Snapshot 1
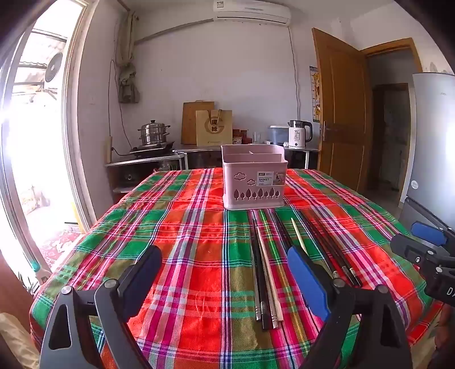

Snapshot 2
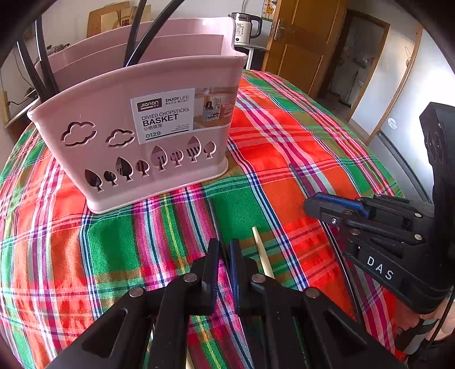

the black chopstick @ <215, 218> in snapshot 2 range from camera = 13.8 centimeters.
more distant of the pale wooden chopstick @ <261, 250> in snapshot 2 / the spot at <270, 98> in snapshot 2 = The spot at <270, 98> in snapshot 2.
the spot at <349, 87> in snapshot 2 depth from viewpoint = 234.3 centimeters.
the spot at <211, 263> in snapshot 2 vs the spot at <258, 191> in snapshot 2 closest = The spot at <211, 263> in snapshot 2.
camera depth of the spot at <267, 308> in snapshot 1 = 16.6 centimeters.
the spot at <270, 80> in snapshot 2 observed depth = 36.1 centimeters.
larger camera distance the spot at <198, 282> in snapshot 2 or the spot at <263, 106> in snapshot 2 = The spot at <263, 106> in snapshot 2.
